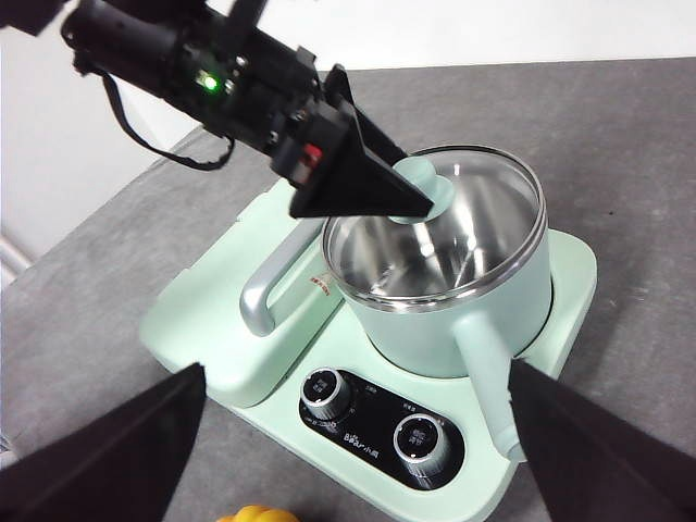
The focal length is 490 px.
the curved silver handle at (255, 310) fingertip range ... 275 mm
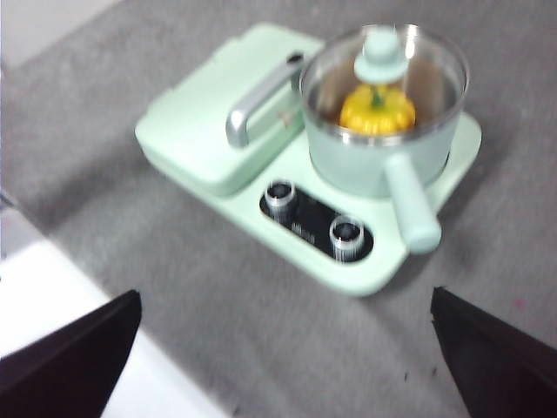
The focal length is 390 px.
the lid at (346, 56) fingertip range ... 357 mm
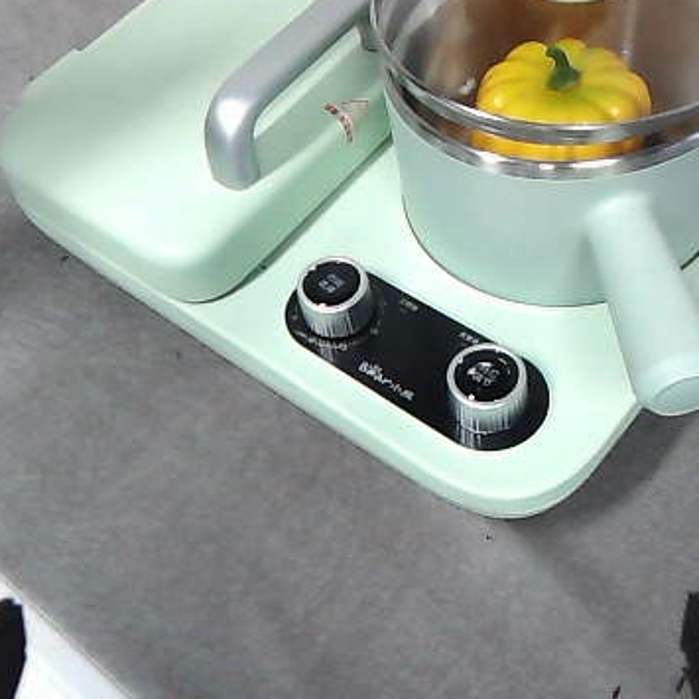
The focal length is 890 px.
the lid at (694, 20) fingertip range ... 350 mm
